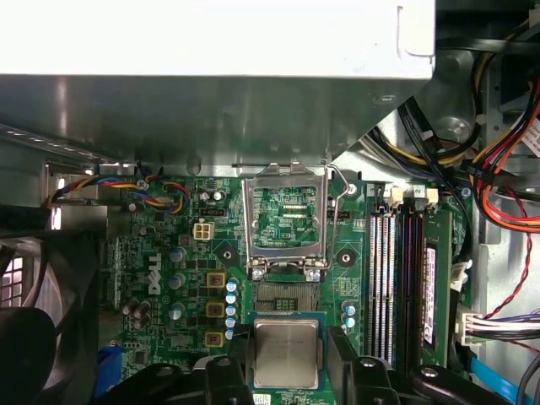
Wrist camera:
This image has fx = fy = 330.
| point [264, 16] distance from viewpoint | 7 cm |
| more distant: point [106, 221] or point [311, 92] | point [106, 221] |
| point [472, 184] to point [60, 54] dist | 20 cm |
| camera-to-point [350, 38] distance | 7 cm |
| point [515, 336] vs point [60, 54] closest | point [60, 54] |
| distance camera to point [472, 184] | 19 cm |
